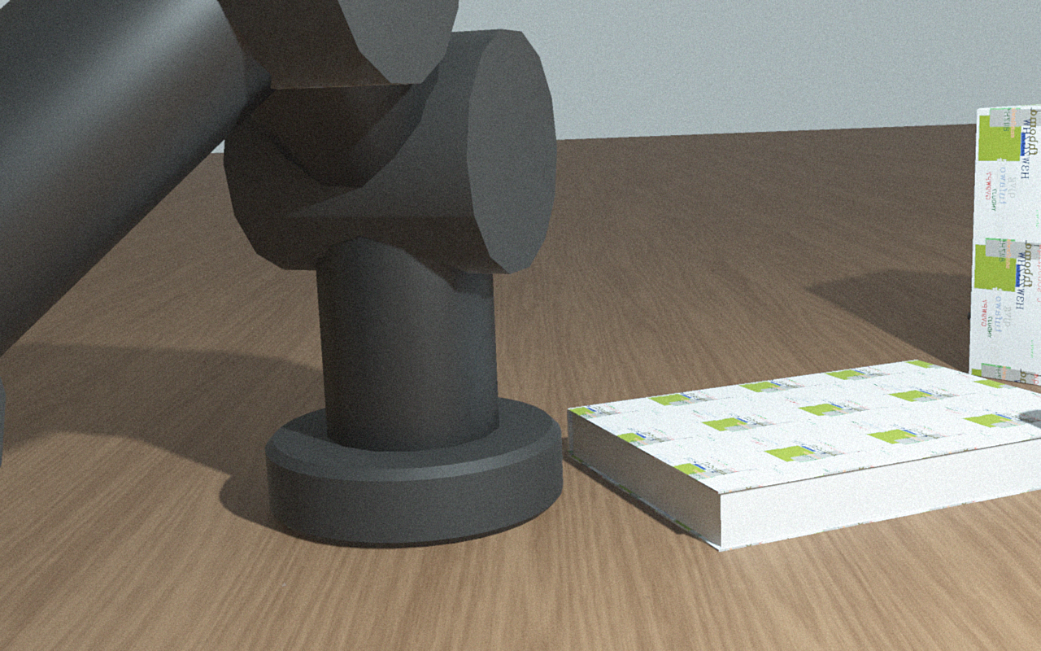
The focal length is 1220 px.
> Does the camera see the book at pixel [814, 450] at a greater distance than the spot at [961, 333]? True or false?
False.
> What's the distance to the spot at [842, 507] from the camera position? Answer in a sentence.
Its depth is about 20.5 in.
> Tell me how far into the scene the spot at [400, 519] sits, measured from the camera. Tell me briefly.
Roughly 20.1 in.
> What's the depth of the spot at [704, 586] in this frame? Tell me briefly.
Close to 18.3 in.
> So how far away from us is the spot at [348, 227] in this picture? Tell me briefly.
Estimated at 20.4 in.
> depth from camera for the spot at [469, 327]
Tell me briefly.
21.2 in or so.
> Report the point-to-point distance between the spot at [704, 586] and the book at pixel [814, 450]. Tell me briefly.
Estimated: 4.3 in.
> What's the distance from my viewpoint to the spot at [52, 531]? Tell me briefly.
Maybe 21.8 in.
